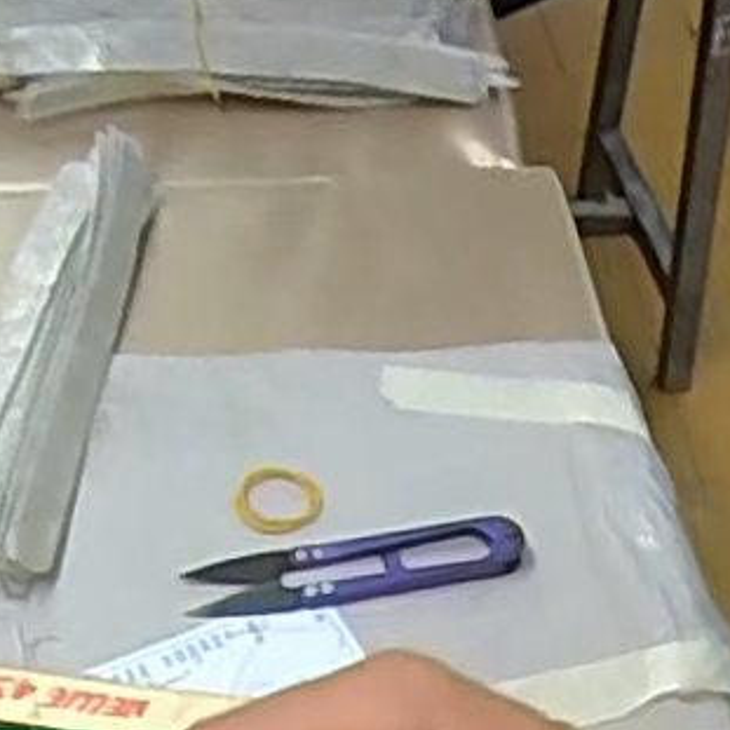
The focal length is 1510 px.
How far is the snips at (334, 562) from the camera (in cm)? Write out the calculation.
Opposite edges: (191, 611), (525, 555)
True size ≈ 10.2 cm
Size in pixels = √((525 - 191)² + (611 - 555)²) = 339 px
Depth = focal length · true size / size in pixels = 1510 · 10.2 / 339 = 45.4 cm
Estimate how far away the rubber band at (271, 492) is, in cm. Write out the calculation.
Opposite edges: (232, 500), (324, 500)
True size ≈ 2.9 cm
Size in pixels = 324 - 232 = 92 px
Depth = focal length · true size / size in pixels = 1510 · 2.9 / 92 = 47.6 cm
